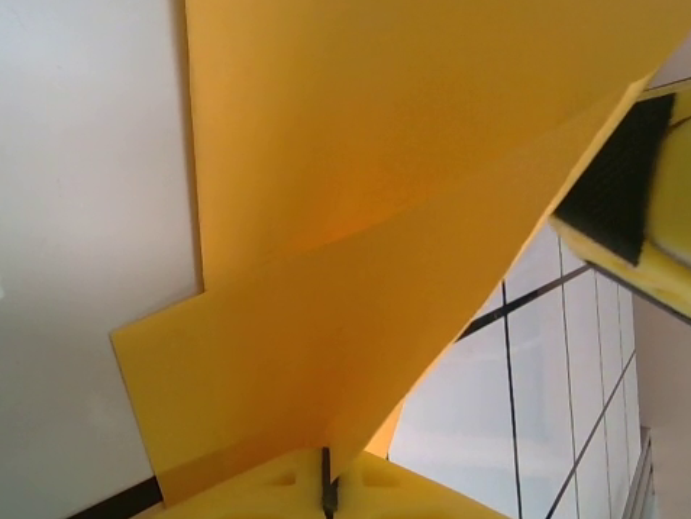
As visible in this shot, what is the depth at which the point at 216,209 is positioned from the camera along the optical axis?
8.9 cm

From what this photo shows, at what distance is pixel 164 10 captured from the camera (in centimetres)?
8.6

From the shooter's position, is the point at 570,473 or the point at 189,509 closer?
the point at 189,509

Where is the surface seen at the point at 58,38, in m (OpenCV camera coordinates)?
(-0.036, -0.028, 0.071)

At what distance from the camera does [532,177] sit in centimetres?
7.3

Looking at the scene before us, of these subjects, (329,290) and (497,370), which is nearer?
(329,290)

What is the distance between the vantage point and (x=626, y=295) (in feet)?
1.726

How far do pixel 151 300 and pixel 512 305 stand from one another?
0.571 ft

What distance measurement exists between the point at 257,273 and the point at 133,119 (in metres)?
0.028

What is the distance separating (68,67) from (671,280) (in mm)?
100

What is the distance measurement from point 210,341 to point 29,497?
1.18 inches

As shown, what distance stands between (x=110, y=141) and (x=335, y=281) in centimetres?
3.7

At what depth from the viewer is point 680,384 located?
0.598 meters

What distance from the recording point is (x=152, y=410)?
0.079m

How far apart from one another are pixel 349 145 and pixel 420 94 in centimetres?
1.3

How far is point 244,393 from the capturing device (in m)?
0.085

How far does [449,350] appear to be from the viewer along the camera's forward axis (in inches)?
6.80

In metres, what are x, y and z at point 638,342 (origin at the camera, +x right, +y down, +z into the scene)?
(0.307, 0.088, 0.609)

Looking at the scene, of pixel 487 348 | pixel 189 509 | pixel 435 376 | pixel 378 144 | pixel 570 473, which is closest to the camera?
pixel 189 509

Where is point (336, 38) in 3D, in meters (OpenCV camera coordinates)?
(-0.001, -0.034, 0.090)

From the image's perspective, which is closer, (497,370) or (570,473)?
(497,370)

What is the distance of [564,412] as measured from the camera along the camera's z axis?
291 millimetres

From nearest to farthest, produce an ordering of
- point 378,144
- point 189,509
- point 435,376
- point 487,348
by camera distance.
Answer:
point 189,509, point 378,144, point 435,376, point 487,348
